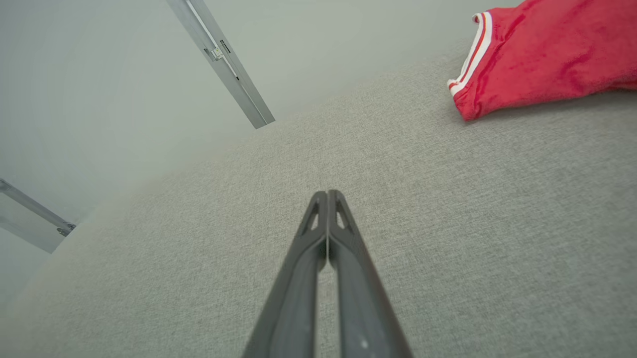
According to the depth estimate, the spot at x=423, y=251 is 166 millimeters from the camera.
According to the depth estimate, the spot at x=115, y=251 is 337 millimeters from the camera.
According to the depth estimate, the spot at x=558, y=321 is 118 millimeters from the camera.
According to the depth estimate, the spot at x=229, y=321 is 189 millimeters from the camera.
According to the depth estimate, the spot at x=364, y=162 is 247 millimeters from the camera.
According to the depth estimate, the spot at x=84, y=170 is 879 millimeters from the camera.
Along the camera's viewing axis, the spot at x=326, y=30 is 623 millimeters out.
